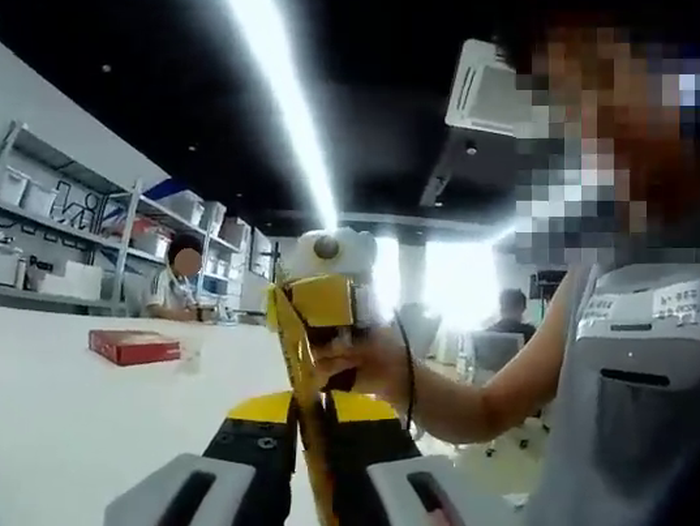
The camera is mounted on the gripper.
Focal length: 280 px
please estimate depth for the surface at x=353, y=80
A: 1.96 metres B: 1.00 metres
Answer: A
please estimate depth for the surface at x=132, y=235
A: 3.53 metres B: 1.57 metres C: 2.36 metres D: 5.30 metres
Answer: C
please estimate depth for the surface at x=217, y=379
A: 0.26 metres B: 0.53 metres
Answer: B
